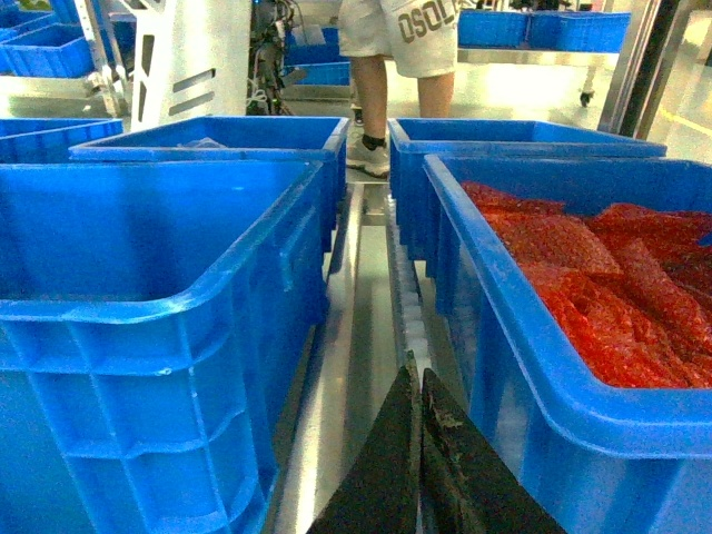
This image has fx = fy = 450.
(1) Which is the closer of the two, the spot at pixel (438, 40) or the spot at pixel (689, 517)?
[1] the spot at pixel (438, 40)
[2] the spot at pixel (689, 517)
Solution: 2
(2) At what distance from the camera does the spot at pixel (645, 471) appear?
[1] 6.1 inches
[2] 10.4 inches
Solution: 1
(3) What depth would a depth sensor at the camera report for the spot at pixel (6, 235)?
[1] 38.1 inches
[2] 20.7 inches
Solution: 2
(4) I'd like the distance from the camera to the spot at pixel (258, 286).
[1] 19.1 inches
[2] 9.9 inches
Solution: 2
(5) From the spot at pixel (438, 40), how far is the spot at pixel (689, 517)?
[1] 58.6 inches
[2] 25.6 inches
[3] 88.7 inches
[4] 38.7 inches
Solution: 1
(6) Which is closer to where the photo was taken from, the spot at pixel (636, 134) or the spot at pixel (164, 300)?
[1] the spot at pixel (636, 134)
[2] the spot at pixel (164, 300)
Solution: 2
